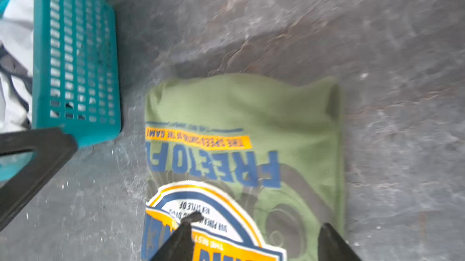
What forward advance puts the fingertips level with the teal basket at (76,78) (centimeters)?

Around 17.0 centimeters forward.

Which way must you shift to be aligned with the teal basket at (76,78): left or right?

left

